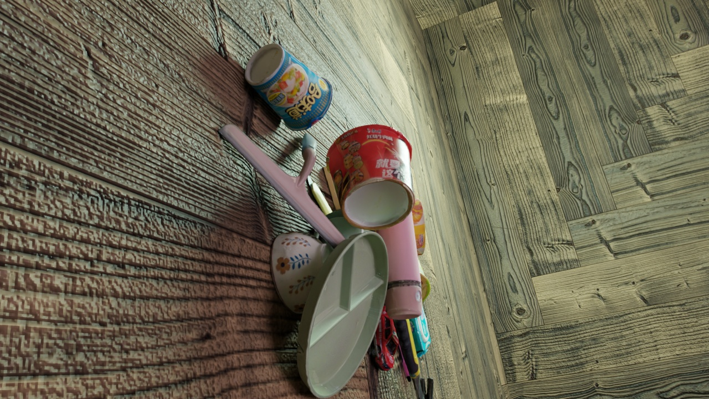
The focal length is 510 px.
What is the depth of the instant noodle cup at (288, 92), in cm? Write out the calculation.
Opposite edges: (255, 52), (322, 118)
Actual size ≈ 14.0 cm
Size in the image = √((322 − 255)² + (118 − 52)²) = 94 px
Distance = focal length × actual size ÷ size in the image = 510 × 14.0 ÷ 94 = 76.0 cm
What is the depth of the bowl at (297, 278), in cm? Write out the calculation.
Opposite edges: (320, 240), (288, 308)
Actual size ≈ 10.2 cm
Size in the image = √((320 − 288)² + (308 − 240)²) = 75 px
Distance = focal length × actual size ÷ size in the image = 510 × 10.2 ÷ 75 = 69.4 cm
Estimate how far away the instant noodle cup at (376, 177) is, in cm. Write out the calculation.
Opposite edges: (370, 124), (370, 230)
Actual size ≈ 16.0 cm
Size in the image = 230 − 124 = 106 px
Distance = focal length × actual size ÷ size in the image = 510 × 16.0 ÷ 106 = 77.0 cm
